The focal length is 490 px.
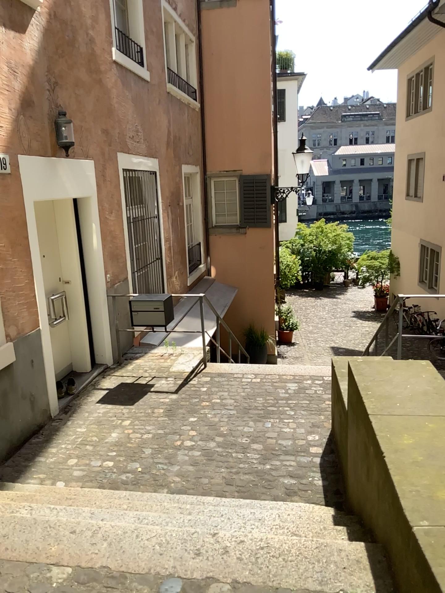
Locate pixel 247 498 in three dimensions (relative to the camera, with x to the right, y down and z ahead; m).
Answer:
(0.17, 1.37, 3.33)

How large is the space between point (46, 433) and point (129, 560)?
2677mm

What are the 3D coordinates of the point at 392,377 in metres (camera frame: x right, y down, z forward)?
(0.96, 0.47, 2.82)

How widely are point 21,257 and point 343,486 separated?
3.11 metres

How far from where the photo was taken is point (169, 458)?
3.90 meters

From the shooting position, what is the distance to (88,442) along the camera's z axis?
4.21 metres

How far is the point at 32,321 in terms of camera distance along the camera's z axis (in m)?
4.27

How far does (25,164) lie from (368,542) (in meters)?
4.06

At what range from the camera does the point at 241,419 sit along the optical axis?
4574 millimetres

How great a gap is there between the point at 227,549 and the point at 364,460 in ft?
2.65

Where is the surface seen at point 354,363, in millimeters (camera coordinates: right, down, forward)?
(811, 426, 3045)

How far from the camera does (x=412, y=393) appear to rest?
259cm

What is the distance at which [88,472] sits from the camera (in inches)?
147

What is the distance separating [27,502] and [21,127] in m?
3.05

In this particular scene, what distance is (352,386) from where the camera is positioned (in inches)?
113

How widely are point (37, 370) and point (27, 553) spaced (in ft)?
8.11

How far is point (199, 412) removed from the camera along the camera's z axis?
4.75 metres

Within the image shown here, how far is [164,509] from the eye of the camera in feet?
8.40
